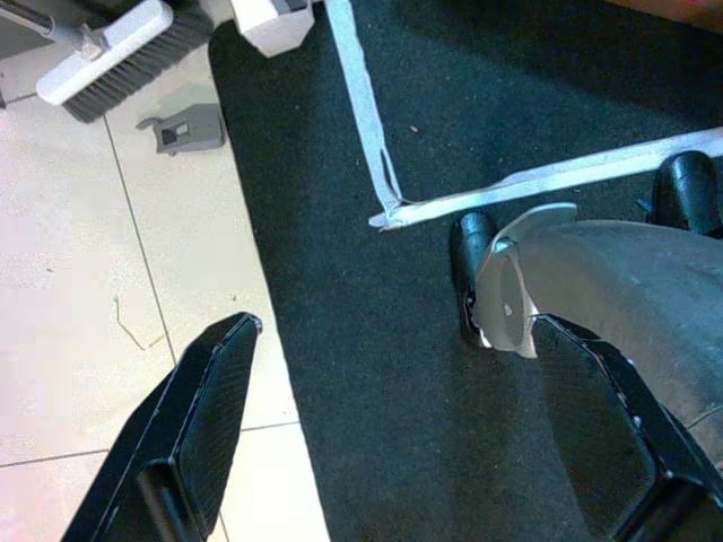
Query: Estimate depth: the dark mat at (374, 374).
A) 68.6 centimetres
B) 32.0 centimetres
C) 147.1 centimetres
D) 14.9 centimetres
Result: A) 68.6 centimetres
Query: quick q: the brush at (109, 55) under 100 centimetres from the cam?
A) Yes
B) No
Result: A) Yes
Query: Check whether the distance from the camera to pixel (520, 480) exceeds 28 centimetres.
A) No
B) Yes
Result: B) Yes
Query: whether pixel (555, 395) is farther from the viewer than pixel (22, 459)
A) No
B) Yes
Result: A) No
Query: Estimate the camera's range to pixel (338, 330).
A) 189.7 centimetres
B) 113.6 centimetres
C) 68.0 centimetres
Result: C) 68.0 centimetres
